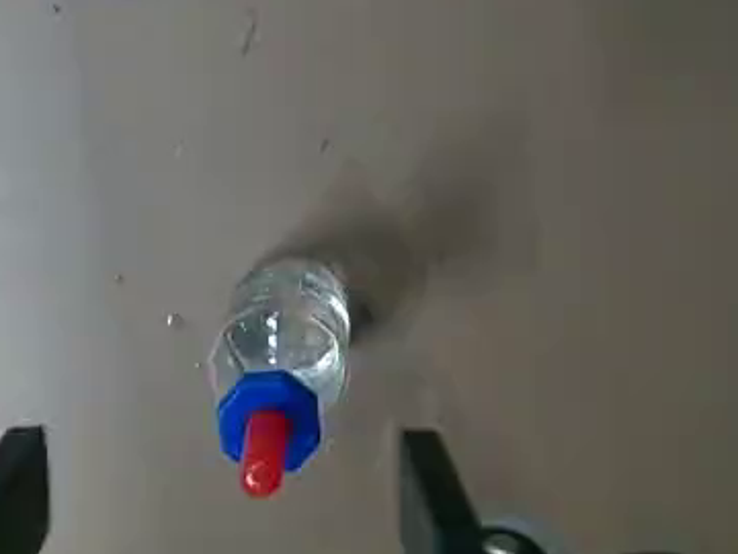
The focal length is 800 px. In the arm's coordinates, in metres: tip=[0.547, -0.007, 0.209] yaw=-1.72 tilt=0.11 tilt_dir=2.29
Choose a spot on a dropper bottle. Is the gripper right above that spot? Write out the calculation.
Dropper bottle: at (279, 368)
Going straight down, the gripper lands at: (288, 203)
Offset right in the picture ≈ 0.002 m
Offset up in the picture ≈ -0.039 m
Picture right, in the arm's axes = (cos(yaw), sin(yaw)) = (cos(-1.72), sin(-1.72)) = (-0.149, -0.989)
Picture up, in the arm's axes = (-sin(yaw), cos(yaw)) = (0.989, -0.149)
Move = offset right × picture right + offset up × picture up = 0.002 × (-0.149, -0.989) + (-0.039) × (0.989, -0.149) = (-0.039, 0.004) m
Goal = tip + move = (0.547, -0.007) + (-0.039, 0.004) = (0.508, -0.003) m
Length of the move = √((-0.039)² + 0.004²) = 0.039 m
Lined up (within 0.02 m)? 0.039 ≥ 0.02, so no
